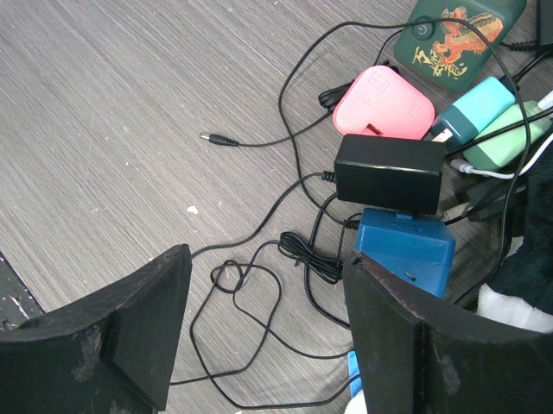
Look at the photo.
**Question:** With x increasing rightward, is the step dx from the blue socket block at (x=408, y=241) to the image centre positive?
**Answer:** No

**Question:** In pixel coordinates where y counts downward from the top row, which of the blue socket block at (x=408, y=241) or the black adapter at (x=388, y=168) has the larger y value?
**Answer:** The blue socket block

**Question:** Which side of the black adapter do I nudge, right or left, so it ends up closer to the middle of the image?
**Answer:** Right

